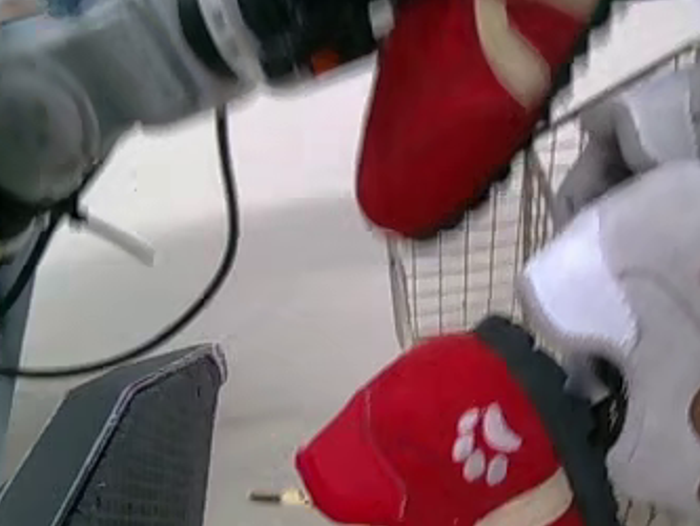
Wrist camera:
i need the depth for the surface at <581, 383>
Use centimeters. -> It's about 19.2 cm away.
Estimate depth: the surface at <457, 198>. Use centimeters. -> Looks like 26.9 cm.
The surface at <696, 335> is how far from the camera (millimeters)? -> I'd say 171 mm.
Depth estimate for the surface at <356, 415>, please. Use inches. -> That's 8.0 in.
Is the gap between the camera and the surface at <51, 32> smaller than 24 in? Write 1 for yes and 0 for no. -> 1
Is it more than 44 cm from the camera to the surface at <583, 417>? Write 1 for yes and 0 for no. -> 0
